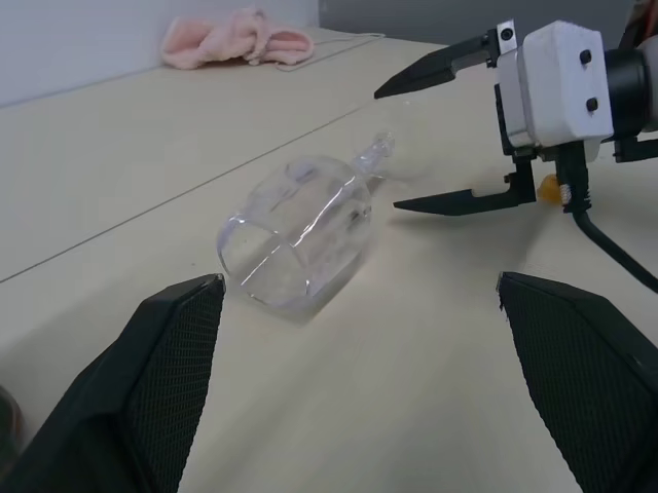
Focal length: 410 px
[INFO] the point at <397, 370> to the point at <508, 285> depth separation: 93 millimetres.
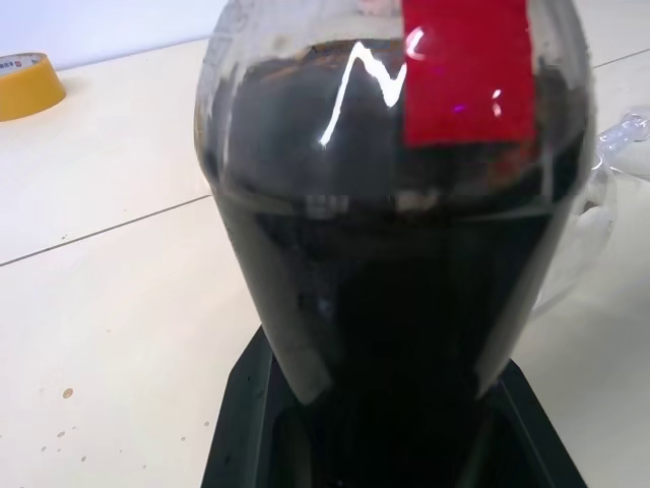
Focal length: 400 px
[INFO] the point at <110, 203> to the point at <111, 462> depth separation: 118 millimetres.
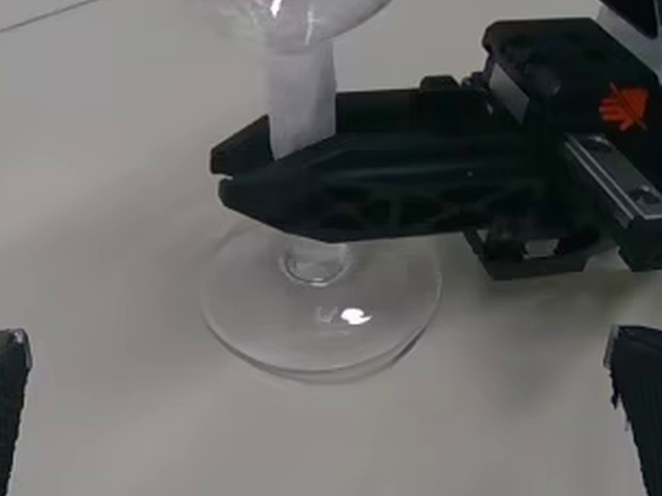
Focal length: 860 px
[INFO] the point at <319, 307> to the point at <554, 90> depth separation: 40 millimetres.
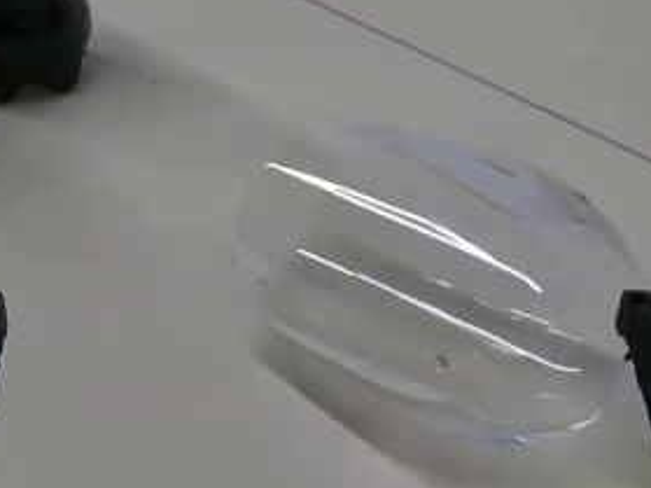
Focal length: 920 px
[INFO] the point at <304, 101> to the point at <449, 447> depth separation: 140 millimetres.
